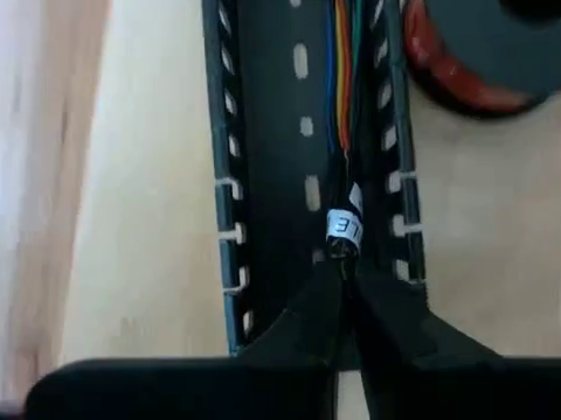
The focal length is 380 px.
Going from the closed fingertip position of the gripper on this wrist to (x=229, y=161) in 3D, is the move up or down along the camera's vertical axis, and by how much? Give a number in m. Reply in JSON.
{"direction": "up", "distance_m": 0.035}

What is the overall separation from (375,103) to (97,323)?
13.2 cm

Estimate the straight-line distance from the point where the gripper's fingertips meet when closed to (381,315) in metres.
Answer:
0.037

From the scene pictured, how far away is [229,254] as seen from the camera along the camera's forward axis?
11.6 centimetres

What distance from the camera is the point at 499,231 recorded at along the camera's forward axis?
0.136 metres

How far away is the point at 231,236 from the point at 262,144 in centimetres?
4.2

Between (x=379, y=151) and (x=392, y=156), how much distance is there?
15mm

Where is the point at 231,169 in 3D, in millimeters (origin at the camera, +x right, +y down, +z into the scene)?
(-15, -13, 125)

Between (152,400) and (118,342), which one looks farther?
(118,342)

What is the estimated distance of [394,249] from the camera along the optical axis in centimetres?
12.1

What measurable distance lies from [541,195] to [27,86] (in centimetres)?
19.8

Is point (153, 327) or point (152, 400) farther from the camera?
point (153, 327)

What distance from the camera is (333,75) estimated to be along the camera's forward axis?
137mm

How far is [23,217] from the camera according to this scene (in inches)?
5.86

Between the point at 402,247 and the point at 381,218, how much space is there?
21mm

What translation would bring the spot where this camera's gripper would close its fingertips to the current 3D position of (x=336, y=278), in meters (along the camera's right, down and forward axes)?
(-0.005, -0.003, -0.016)

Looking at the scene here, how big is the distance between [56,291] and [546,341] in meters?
0.186

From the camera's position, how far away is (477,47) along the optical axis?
0.116m

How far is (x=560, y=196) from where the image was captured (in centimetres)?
13.5

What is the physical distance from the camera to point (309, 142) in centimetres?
14.1

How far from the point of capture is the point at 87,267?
147 mm

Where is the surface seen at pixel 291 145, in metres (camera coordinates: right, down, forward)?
(0.004, -0.024, 0.142)

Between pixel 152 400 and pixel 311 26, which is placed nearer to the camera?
pixel 152 400

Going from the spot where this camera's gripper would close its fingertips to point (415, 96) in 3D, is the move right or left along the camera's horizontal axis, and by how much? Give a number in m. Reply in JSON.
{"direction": "right", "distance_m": 0.032}

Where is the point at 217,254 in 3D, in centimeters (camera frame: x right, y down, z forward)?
(-2.3, 1.7, 14.4)
